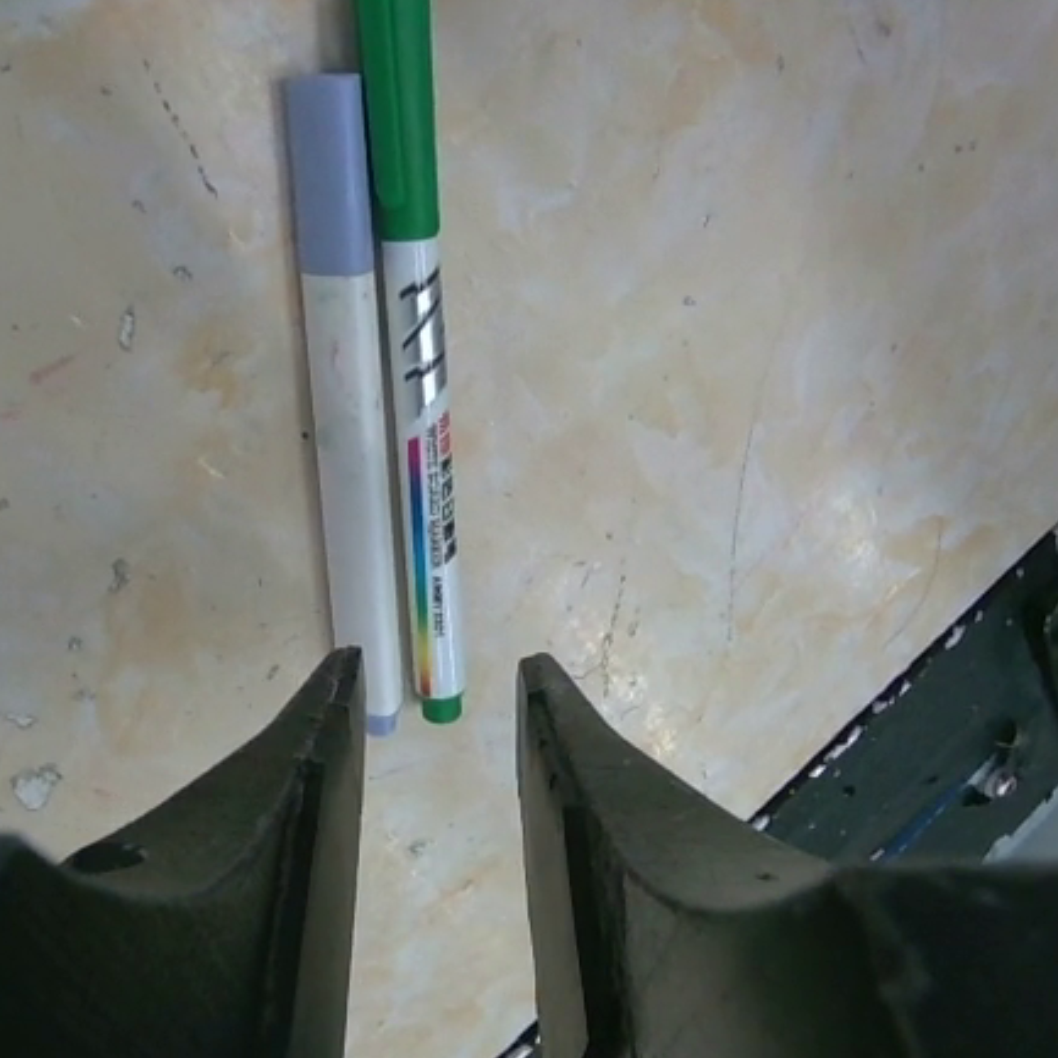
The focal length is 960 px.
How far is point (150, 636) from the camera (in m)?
0.176
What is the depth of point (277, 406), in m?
0.172
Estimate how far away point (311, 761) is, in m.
0.099
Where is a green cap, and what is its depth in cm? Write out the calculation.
Location: (409, 133)
Edge pixels: (368, 107), (434, 101)
Span in the image = sqrt((434 - 368)^2 + (107 - 101)^2) = 66 px
True span ≈ 1.1 cm
Depth = focal length * true span / span in the image = 960 * 1.1 / 66 = 16.0 cm
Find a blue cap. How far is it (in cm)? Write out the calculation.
Location: (326, 140)
Edge pixels: (321, 74), (337, 273)
Span in the image = sqrt((337 - 321)^2 + (273 - 74)^2) = 200 px
True span ≈ 3.0 cm
Depth = focal length * true span / span in the image = 960 * 3.0 / 200 = 14.4 cm
